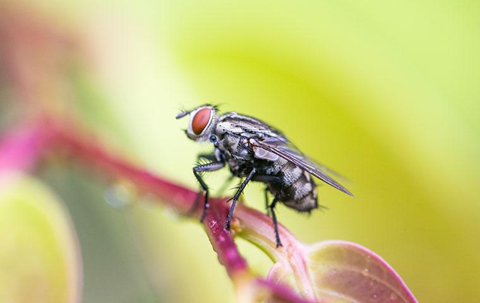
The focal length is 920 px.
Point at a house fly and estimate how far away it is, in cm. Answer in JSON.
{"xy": [256, 160], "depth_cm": 5.2}
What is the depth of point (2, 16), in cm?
6.8
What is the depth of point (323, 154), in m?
0.06
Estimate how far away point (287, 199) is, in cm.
5.1
